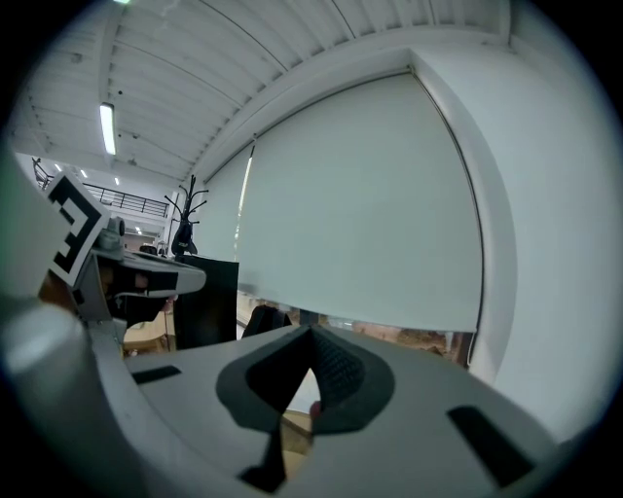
How far back from the lens is point column 369, row 147? Reply in plain English.
I'd estimate 72 cm.
Determine whether point column 257, row 122 or point column 318, row 178 is closer to the camera. Reply in plain English.
Should be point column 318, row 178.
Compare point column 317, row 181 with point column 234, row 224: which one is closer to the camera? Reply in plain English.
That's point column 317, row 181.
From where the camera sits, does point column 434, row 316 lie nearer than point column 273, row 118? Yes or no?
yes
